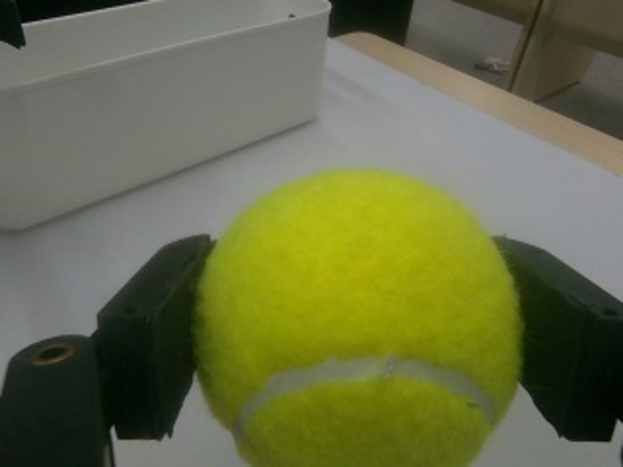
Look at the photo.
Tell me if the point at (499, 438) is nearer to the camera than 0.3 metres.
Yes
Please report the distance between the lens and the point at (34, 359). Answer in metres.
0.062
